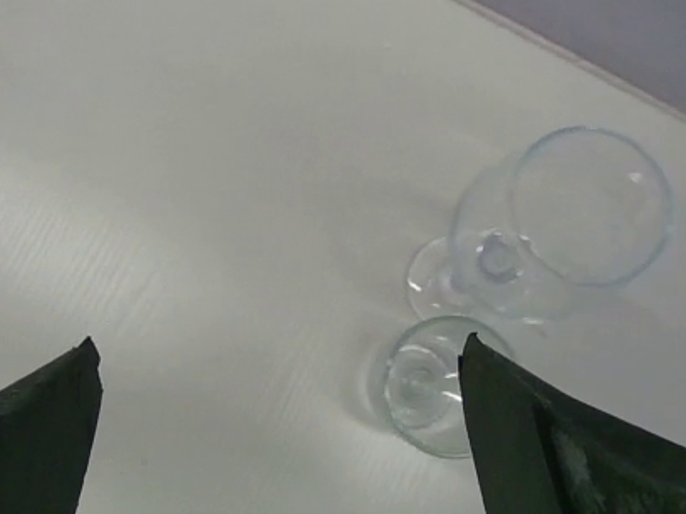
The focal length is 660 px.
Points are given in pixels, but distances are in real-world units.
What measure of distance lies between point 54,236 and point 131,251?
5.2 cm

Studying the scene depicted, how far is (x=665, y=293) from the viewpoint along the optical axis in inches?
17.83

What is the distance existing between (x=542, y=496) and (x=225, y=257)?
35.1 cm

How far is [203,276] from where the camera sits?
0.43 meters

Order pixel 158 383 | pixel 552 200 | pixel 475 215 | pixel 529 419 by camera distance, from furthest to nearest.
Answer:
pixel 475 215 > pixel 158 383 > pixel 552 200 > pixel 529 419

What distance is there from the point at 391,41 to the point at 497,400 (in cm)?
39.4

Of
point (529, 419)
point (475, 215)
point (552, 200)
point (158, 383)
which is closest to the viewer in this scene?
point (529, 419)

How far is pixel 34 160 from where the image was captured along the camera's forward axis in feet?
1.43

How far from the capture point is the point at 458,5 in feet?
1.58

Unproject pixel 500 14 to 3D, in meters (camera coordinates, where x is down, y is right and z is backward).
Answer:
(-0.175, 0.114, -0.486)

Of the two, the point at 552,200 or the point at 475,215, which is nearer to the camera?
the point at 552,200

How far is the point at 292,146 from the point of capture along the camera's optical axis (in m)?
0.45

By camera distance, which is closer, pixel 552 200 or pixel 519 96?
pixel 552 200

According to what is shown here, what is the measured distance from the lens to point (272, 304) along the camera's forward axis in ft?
1.41

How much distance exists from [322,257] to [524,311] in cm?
15.0

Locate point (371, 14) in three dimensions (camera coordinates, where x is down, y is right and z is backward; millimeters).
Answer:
(-173, 20, -476)

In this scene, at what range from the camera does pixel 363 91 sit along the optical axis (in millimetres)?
464

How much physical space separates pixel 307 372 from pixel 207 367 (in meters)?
0.07

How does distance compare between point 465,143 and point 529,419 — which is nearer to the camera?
point 529,419

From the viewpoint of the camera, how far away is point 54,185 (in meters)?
0.43

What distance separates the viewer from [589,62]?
19.07 inches

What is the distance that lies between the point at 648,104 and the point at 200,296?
13.44 inches

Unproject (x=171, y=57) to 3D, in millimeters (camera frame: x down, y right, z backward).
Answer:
(-139, -120, -457)
